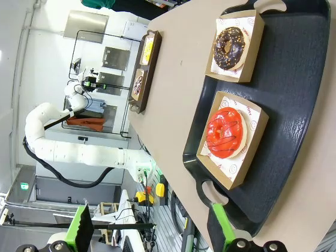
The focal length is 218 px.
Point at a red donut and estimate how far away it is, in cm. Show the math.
Location: (223, 133)
Edges: (222, 159), (230, 107)
Size in pixels = sqrt((230 - 222)^2 + (159 - 107)^2) = 53 px
Real size: about 9.0 cm
Depth = focal length * real size / size in pixels = 218 * 9.0 / 53 = 37.0 cm
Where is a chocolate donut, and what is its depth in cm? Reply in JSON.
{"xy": [232, 43], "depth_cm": 35.7}
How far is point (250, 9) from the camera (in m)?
0.33
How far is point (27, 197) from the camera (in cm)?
415.6
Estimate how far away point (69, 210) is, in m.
4.50
